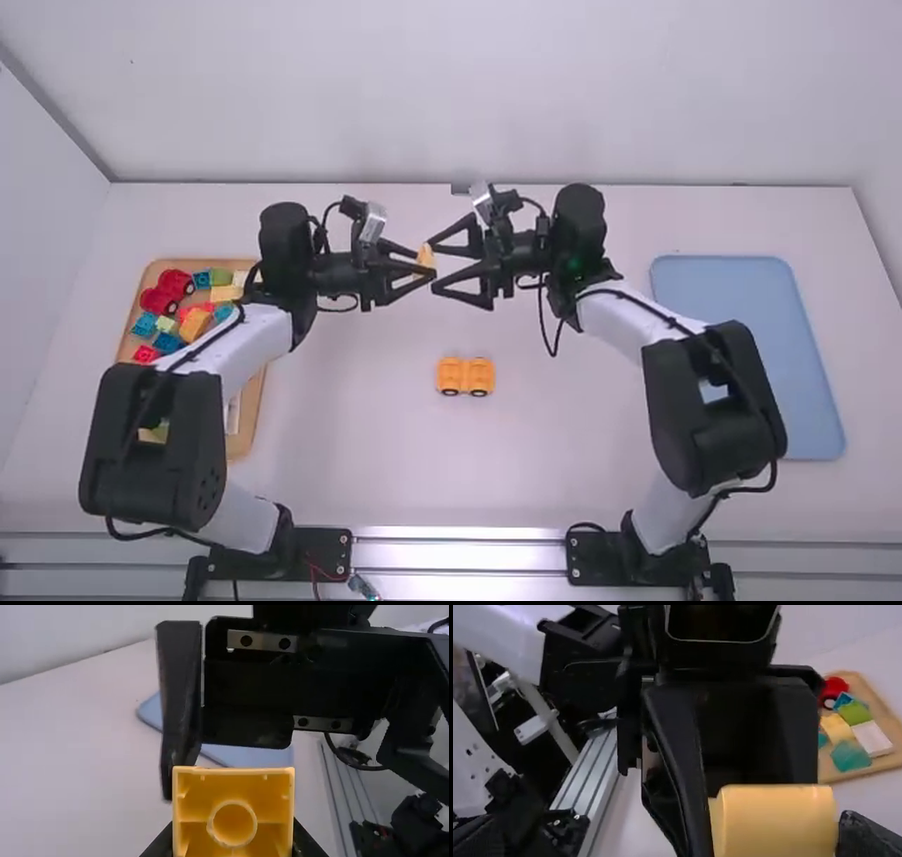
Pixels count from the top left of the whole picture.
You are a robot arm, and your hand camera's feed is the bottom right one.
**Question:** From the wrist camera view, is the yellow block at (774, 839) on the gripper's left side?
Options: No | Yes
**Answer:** No

